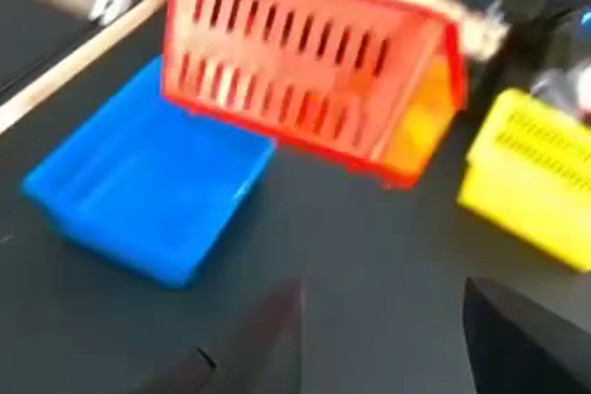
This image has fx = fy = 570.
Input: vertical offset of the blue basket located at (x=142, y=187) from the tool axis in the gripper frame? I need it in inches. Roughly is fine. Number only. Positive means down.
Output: 3
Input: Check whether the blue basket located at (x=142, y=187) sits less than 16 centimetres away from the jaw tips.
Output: No.
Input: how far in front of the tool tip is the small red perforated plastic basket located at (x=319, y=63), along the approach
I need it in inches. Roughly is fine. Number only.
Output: 4
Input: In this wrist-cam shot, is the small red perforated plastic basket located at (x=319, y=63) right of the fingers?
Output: No.
